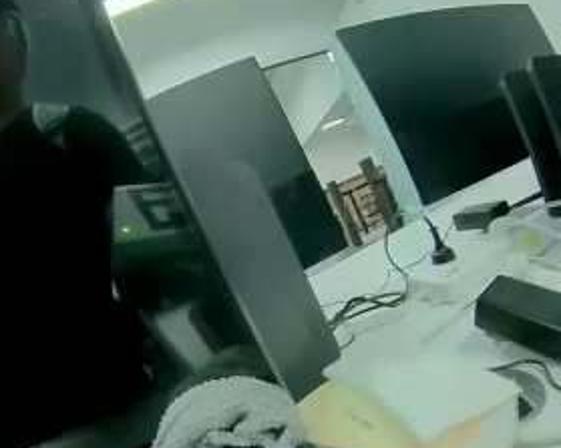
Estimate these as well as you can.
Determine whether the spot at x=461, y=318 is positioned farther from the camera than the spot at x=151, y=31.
no

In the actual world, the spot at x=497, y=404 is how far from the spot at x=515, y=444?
It's about 4.5 centimeters.

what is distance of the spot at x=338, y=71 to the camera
I'd estimate 294.8 centimeters.

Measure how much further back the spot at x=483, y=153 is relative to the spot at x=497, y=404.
The gap is 41.4 centimeters.

